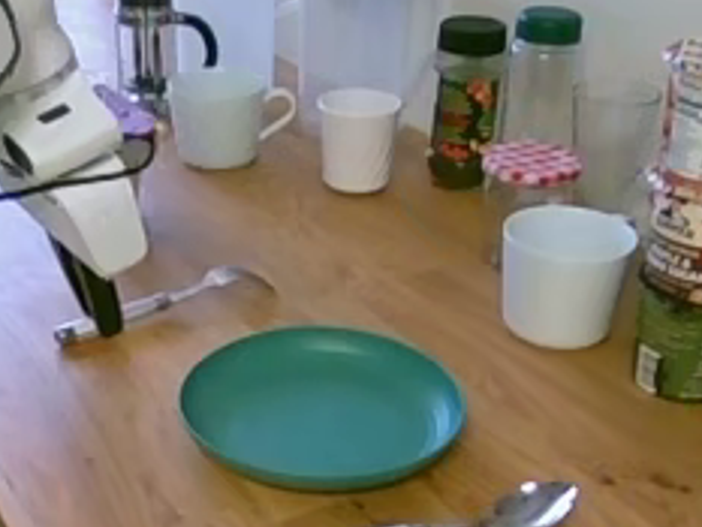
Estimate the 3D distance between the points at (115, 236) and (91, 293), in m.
0.111
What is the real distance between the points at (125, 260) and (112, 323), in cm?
13.0
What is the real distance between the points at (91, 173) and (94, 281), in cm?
12.8
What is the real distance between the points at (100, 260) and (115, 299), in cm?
12.0
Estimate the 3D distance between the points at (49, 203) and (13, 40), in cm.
13.0
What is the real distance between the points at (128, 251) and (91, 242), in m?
0.027
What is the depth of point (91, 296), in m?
0.875
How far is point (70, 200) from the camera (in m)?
0.748
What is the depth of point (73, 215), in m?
0.751
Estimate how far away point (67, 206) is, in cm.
74.8
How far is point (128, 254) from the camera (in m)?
0.780
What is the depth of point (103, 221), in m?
0.761
